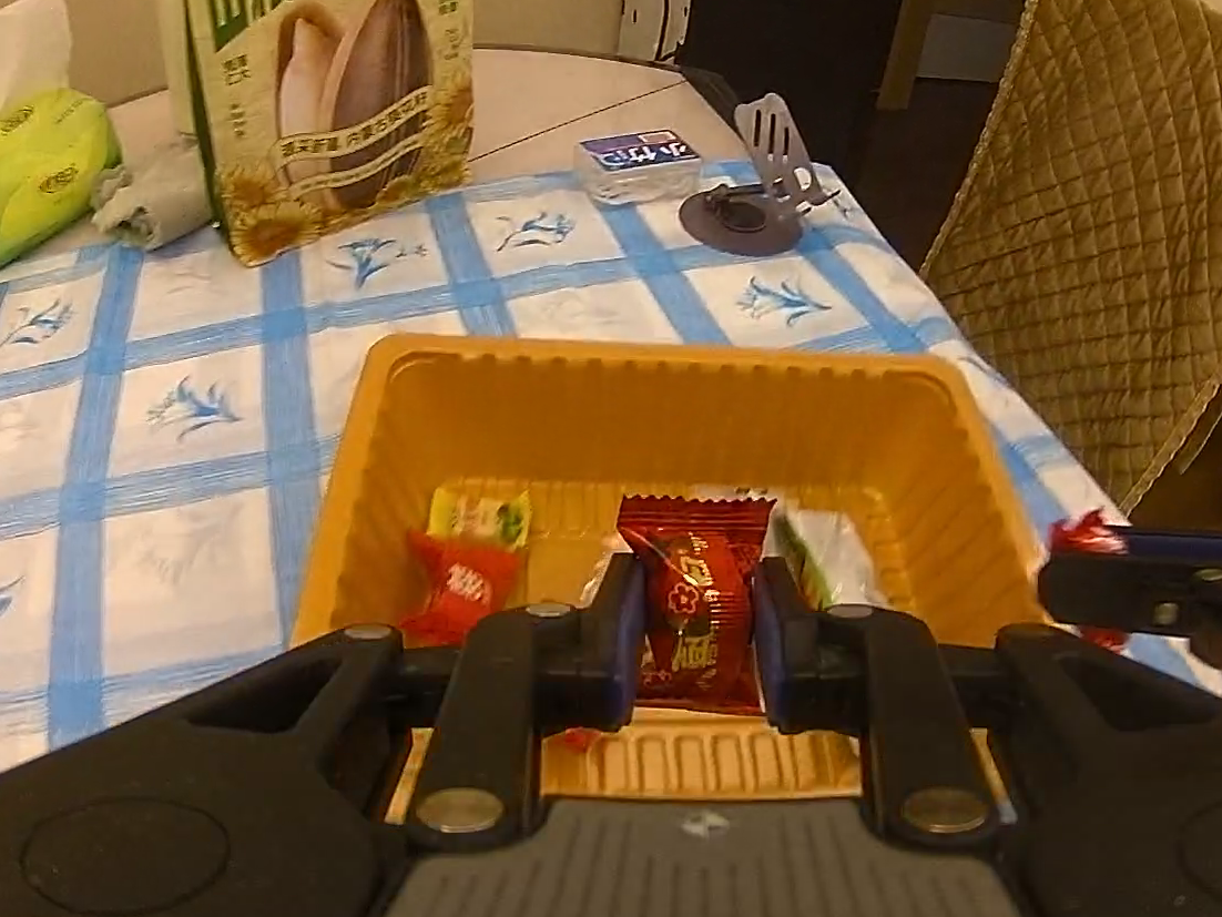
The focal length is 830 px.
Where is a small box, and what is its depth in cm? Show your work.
Location: (637, 164)
Edge pixels: (579, 172), (702, 161)
Size in pixels = sqrt((702 - 579)^2 + (172 - 161)^2) = 123 px
Real size ≈ 9.0 cm
Depth = focal length * real size / size in pixels = 830 * 9.0 / 123 = 60.7 cm
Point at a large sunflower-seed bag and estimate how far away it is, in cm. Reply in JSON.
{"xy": [339, 46], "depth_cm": 43.9}
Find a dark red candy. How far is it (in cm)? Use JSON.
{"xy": [699, 614], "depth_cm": 14.0}
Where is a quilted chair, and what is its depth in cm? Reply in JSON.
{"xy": [1146, 182], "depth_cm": 74.8}
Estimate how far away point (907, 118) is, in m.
2.79
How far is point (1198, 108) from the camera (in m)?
0.68
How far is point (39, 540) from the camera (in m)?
0.30
